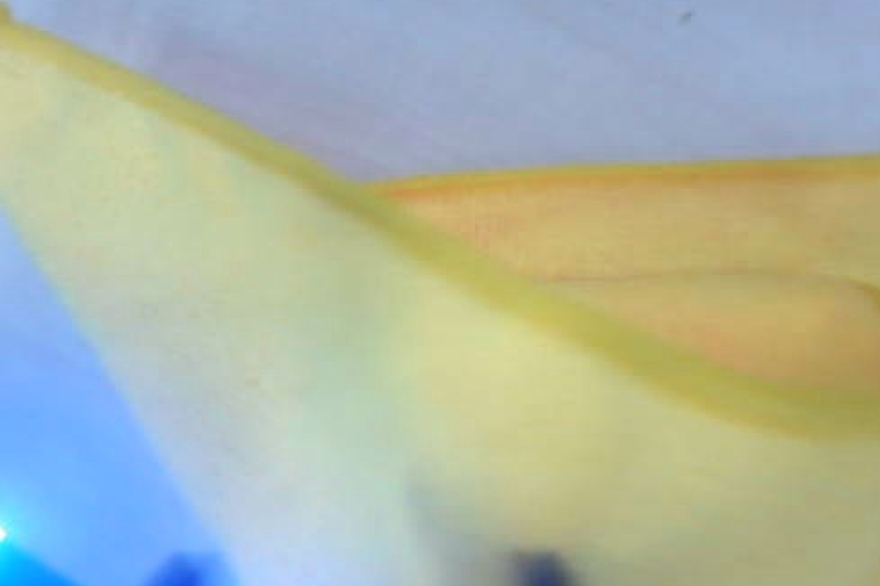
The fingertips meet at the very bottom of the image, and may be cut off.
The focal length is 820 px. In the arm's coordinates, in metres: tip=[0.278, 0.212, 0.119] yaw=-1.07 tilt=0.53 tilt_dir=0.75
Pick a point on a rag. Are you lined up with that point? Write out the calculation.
Rag: pixel (450, 408)
Spot straight below the gripper: (460, 398)
Gap right in the picture ≈ -0.002 m
Gap up in the picture ≈ -0.002 m
Picture right, in the arm's axes = (cos(yaw), sin(yaw)) = (cos(-1.07), sin(-1.07)) = (0.480, -0.877)
Picture up, in the arm's axes = (-sin(yaw), cos(yaw)) = (0.877, 0.480)
Move = gap right · picture right + gap up · picture up = -0.002 · (0.480, -0.877) + (-0.002) · (0.877, 0.480) = (-0.003, 0.001) m
Goal = tip + move = (0.278, 0.212) + (-0.003, 0.001) = (0.275, 0.213) m
Distance to move = √((-0.003)² + 0.001²) = 0.003 m
Lined up (within 0.02 m)? 0.003 < 0.02, so yes
